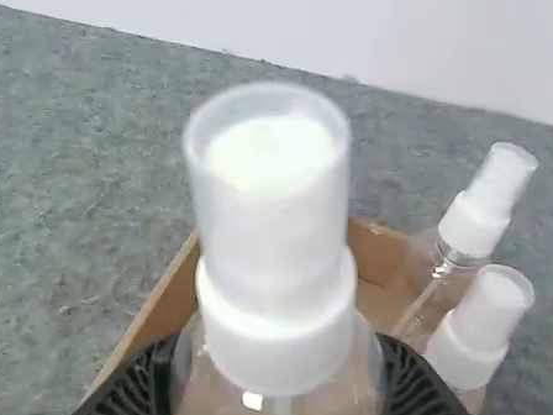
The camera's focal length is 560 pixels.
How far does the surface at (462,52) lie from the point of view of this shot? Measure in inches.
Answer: About 19.5 inches from the camera.
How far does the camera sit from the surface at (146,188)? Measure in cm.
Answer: Maybe 43.5 centimetres.
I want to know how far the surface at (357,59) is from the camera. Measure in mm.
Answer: About 525 millimetres.
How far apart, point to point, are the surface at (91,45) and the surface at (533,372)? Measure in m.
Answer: Around 0.467 metres.
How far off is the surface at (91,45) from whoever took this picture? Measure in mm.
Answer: Somewhere near 541 millimetres.
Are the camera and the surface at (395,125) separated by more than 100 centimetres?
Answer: no
